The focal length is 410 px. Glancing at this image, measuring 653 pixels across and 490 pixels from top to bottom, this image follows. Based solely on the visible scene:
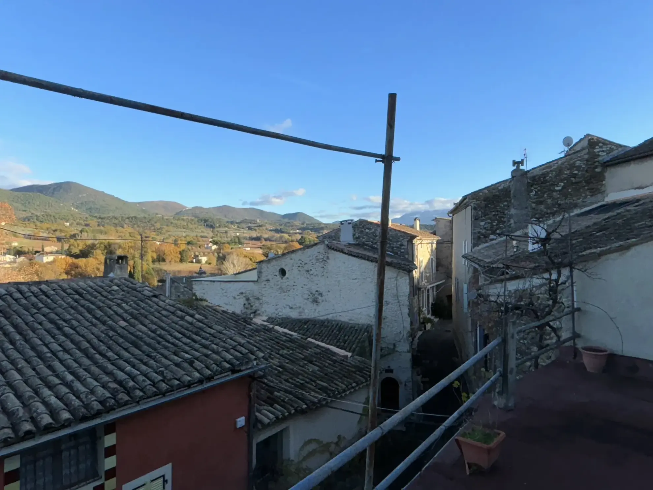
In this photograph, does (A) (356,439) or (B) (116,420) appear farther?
(A) (356,439)

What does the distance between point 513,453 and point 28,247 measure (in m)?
56.4

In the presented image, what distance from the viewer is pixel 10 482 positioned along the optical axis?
4.29 metres

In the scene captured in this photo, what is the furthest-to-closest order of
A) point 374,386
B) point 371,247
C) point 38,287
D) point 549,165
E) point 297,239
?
point 297,239 → point 371,247 → point 549,165 → point 38,287 → point 374,386

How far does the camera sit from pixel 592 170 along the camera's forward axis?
1371 cm

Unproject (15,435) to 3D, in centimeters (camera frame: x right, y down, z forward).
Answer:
(-303, 185, 397)

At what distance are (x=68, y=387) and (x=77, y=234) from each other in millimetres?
59998

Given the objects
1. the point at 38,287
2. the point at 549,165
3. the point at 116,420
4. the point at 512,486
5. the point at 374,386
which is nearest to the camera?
the point at 512,486

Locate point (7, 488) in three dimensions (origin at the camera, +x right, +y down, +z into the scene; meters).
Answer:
(-3.34, 2.54, 4.26)

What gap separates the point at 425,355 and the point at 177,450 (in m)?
16.6

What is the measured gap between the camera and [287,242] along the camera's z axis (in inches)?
3100

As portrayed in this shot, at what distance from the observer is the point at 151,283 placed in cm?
4094

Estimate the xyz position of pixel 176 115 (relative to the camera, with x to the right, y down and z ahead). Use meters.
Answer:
(-0.99, -0.86, 2.69)

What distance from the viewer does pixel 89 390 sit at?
4.91 metres

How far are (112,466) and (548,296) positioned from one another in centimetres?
690

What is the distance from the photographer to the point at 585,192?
1366cm

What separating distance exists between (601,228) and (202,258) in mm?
57089

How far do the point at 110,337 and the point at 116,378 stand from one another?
1.36 meters

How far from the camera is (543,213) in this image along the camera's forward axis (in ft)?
46.0

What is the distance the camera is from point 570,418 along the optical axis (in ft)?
11.6

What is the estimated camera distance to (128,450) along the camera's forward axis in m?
5.20

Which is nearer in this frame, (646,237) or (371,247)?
(646,237)
